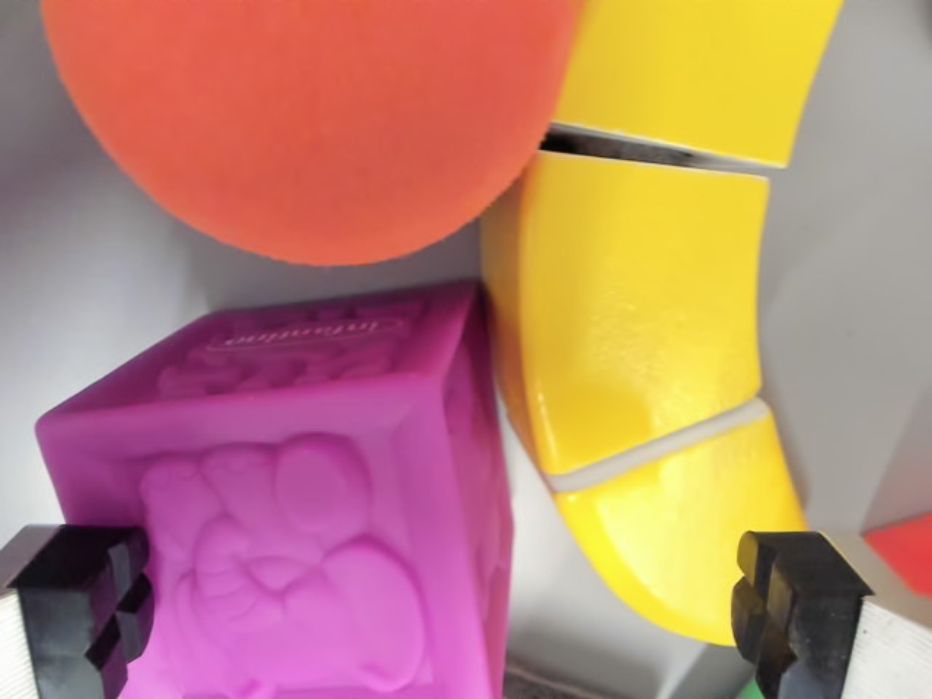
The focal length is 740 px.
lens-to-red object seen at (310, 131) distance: 0.071 meters
